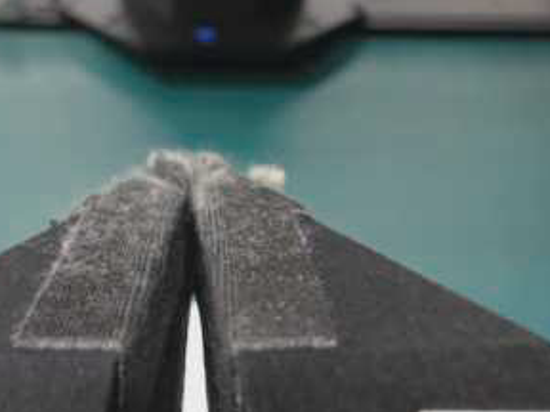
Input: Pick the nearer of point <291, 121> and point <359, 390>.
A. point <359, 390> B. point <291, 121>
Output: A.
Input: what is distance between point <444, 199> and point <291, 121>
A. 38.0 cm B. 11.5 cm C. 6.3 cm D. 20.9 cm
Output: B.
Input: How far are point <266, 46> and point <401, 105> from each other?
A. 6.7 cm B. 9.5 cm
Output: B.
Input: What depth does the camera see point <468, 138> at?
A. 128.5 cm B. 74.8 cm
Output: B.
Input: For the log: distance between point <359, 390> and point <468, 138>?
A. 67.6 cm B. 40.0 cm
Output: A.
